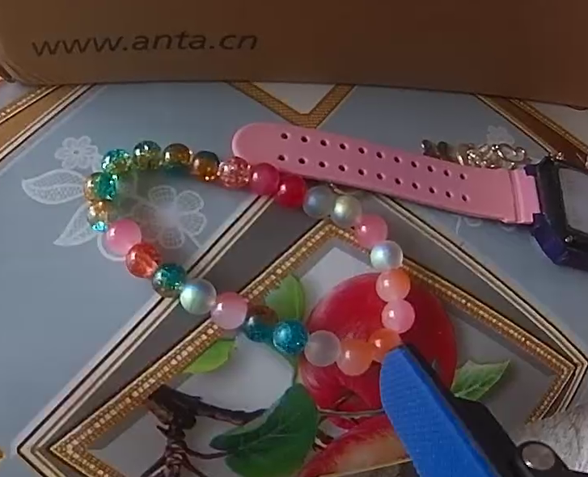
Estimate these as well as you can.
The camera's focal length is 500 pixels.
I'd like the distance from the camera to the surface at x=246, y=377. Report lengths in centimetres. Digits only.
13.3
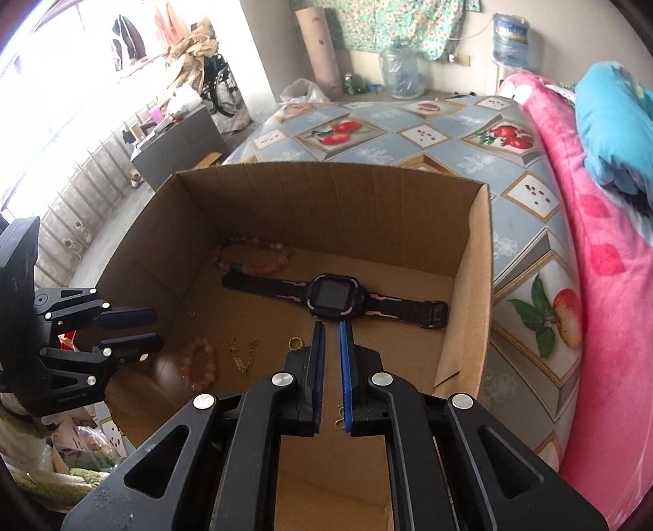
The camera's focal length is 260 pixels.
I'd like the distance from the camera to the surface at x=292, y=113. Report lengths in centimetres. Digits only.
51.3
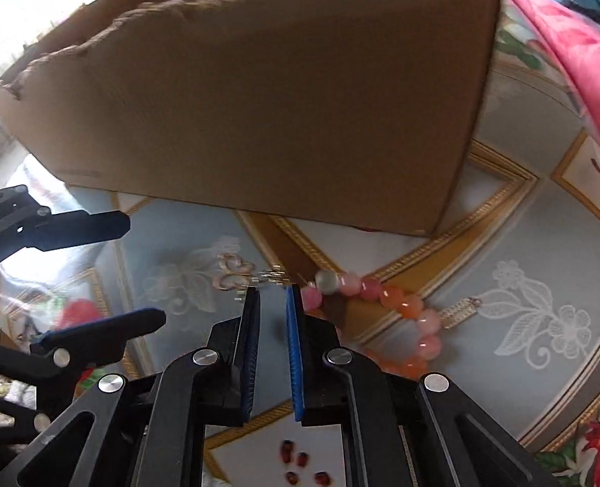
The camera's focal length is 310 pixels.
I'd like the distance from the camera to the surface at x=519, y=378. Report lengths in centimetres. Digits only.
8.9
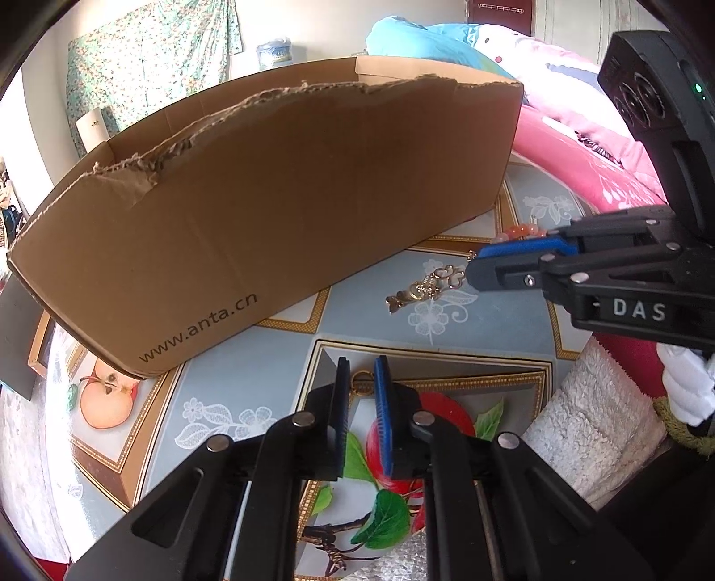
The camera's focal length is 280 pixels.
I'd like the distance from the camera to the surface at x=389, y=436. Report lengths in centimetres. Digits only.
7.5
